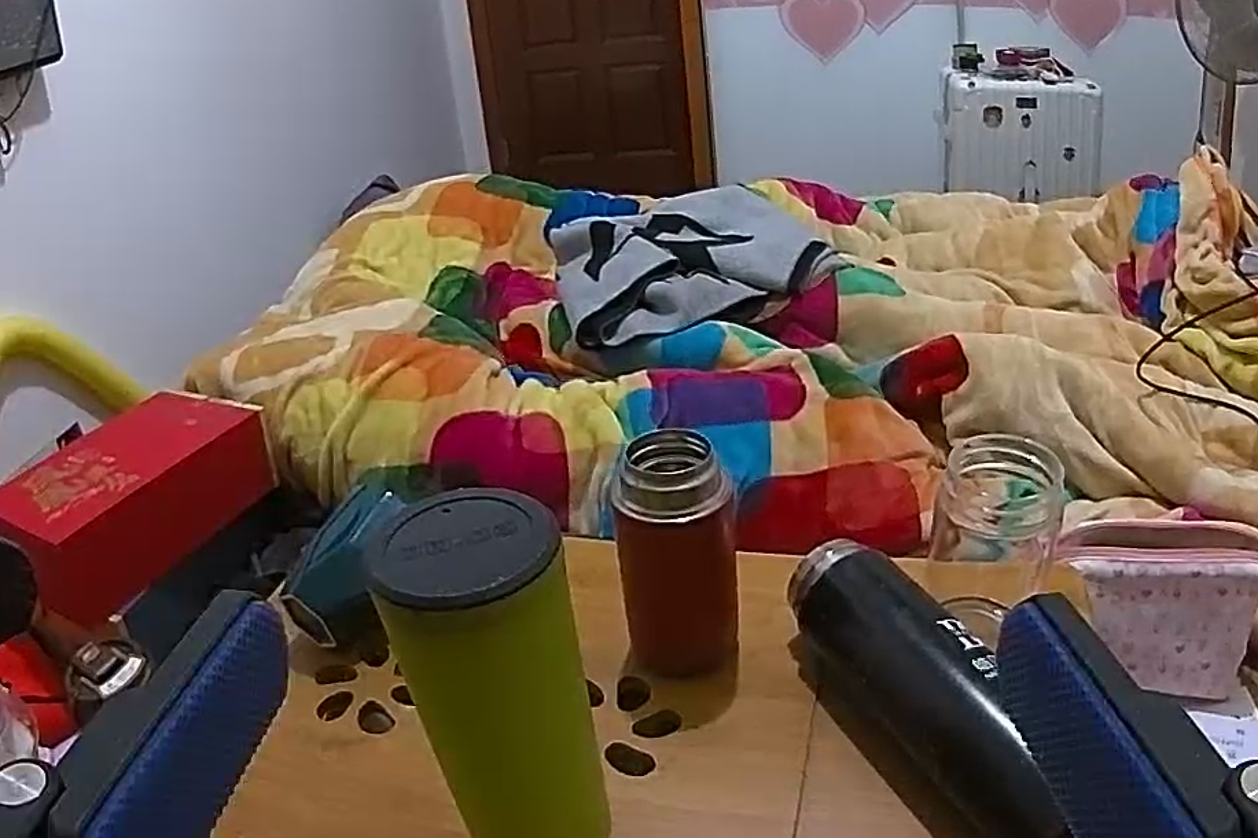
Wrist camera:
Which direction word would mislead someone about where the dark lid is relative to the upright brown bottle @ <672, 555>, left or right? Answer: Right
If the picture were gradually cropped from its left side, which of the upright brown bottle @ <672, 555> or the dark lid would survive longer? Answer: The upright brown bottle
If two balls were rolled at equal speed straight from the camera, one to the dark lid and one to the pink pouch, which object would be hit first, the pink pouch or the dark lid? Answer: The dark lid
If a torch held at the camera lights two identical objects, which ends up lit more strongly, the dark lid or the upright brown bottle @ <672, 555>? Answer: The dark lid
